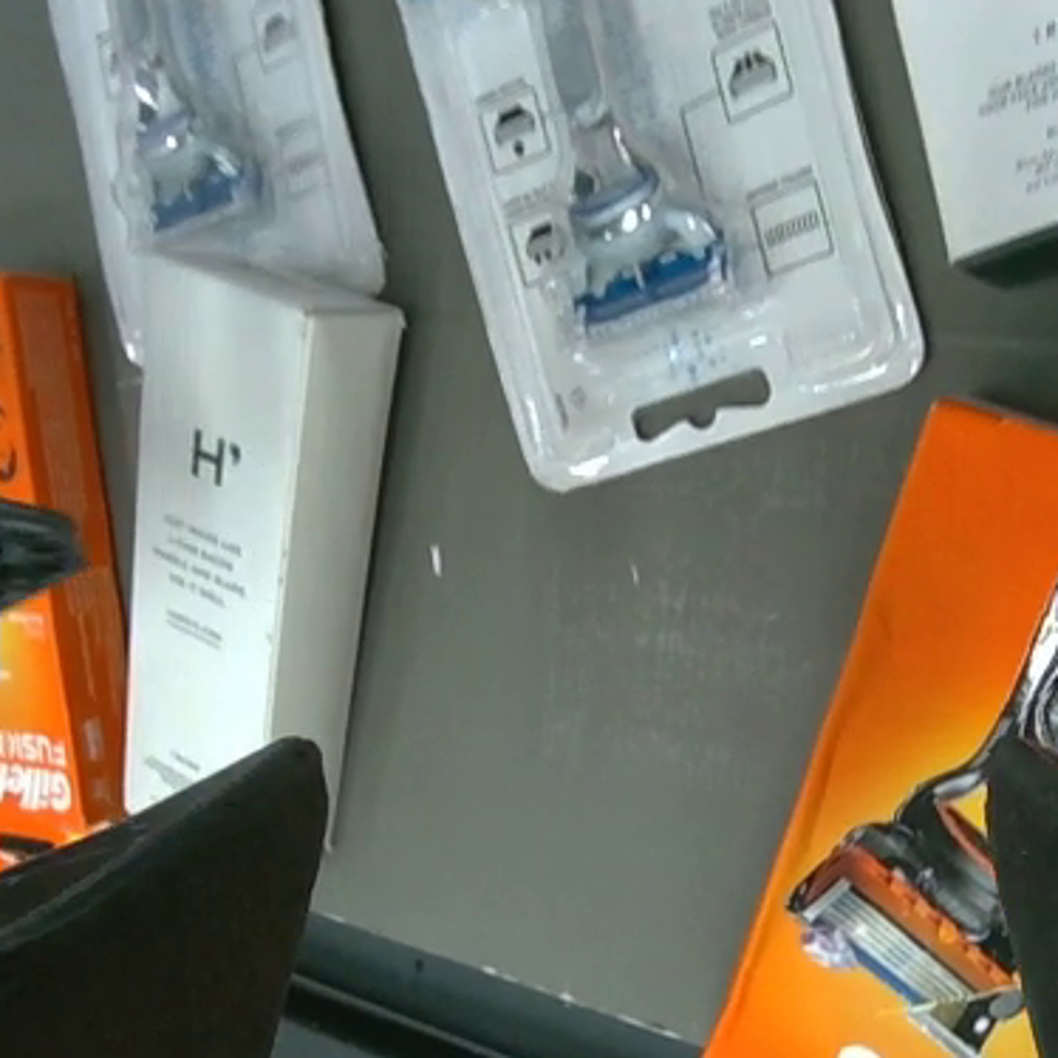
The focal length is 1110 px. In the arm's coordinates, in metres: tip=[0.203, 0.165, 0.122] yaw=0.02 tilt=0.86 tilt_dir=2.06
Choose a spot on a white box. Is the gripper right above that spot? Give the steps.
White box: pixel (270, 371)
Where the gripper would land: (865, 658)
Offset right in the picture ≈ -0.142 m
Offset up in the picture ≈ 0.061 m
Picture right, in the arm's axes = (cos(yaw), sin(yaw)) = (cos(0.02), sin(0.02)) = (1.000, 0.020)
Picture up, in the arm's axes = (-sin(yaw), cos(yaw)) = (-0.020, 1.000)
Move = offset right × picture right + offset up × picture up = -0.142 × (1.000, 0.020) + 0.061 × (-0.020, 1.000) = (-0.143, 0.058) m
Goal = tip + move = (0.203, 0.165) + (-0.143, 0.058) = (0.060, 0.223) m
Length of the move = √((-0.143)² + 0.058²) = 0.154 m
Lined up (within 0.02 m)? 0.154 ≥ 0.02, so no
